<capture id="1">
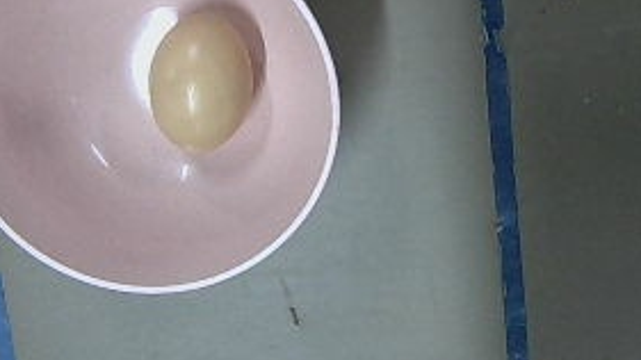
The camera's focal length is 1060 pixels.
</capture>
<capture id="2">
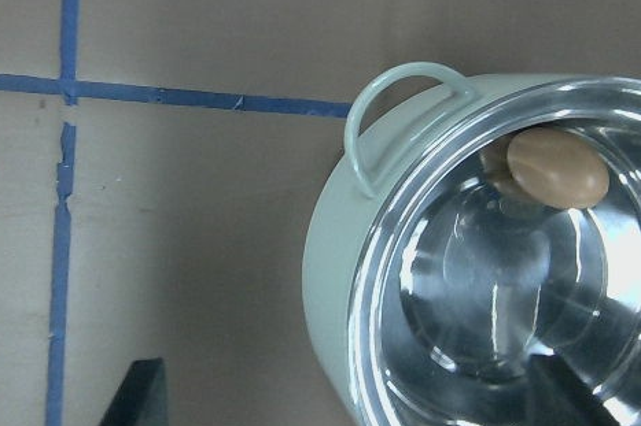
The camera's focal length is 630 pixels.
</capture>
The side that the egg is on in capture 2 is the right.
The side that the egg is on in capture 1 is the left.
